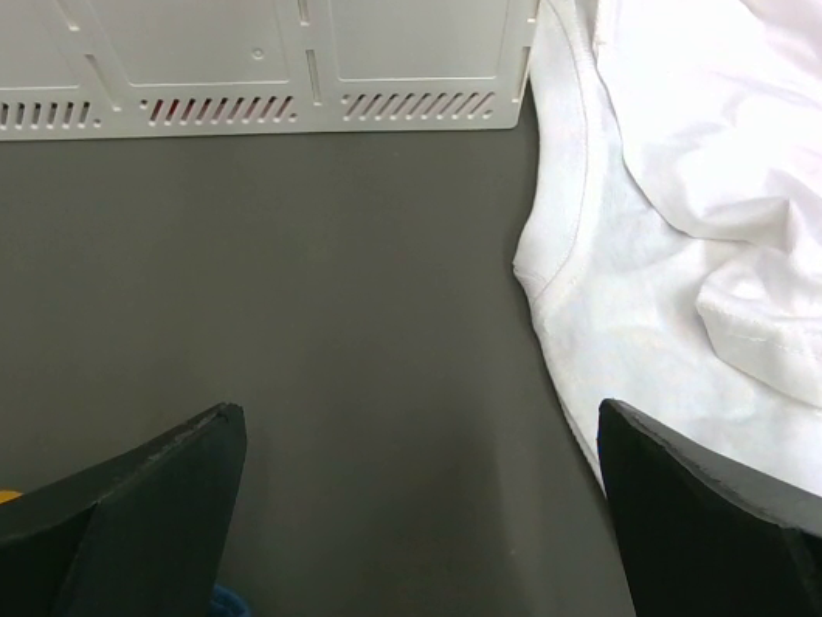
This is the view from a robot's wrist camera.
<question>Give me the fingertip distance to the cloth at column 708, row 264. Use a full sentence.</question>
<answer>The cloth at column 708, row 264 sits 137 mm from the gripper's fingertips.</answer>
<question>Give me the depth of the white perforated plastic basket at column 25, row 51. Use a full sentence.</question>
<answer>The camera sees the white perforated plastic basket at column 25, row 51 at a depth of 216 mm.</answer>
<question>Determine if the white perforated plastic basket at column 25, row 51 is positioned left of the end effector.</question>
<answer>Yes.</answer>
